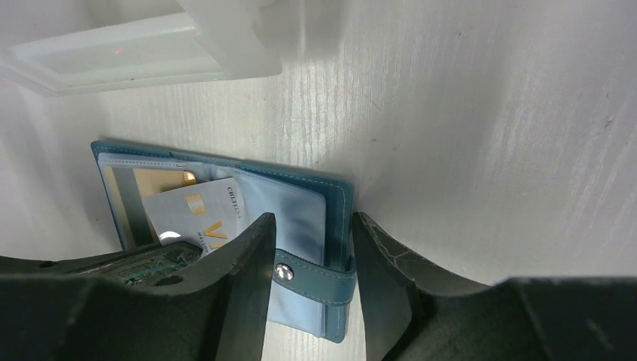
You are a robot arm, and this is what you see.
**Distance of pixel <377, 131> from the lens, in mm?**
132 mm

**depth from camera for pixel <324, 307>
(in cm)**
17.0 cm

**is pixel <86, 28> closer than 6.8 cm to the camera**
No

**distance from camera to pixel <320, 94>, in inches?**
5.3 in

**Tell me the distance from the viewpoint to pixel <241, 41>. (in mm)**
90 mm

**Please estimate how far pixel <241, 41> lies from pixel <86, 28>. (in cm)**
11.8 cm

